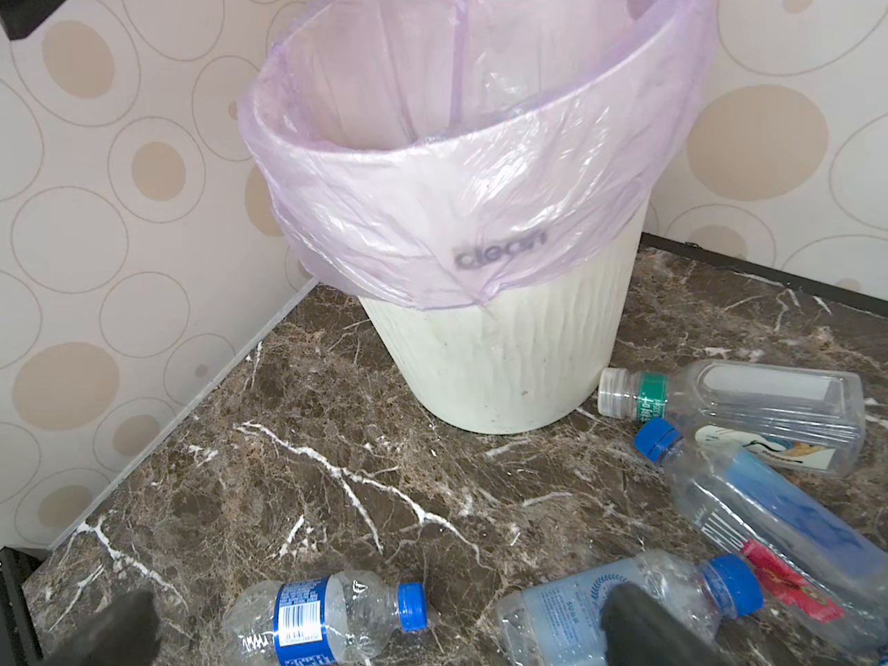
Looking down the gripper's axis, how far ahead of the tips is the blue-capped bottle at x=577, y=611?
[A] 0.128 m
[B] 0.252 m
[A] 0.128 m
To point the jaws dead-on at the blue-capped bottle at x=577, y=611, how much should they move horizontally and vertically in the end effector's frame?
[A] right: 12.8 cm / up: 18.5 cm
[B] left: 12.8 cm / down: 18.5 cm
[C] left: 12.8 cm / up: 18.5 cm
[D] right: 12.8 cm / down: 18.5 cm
[D] right: 12.8 cm / down: 18.5 cm
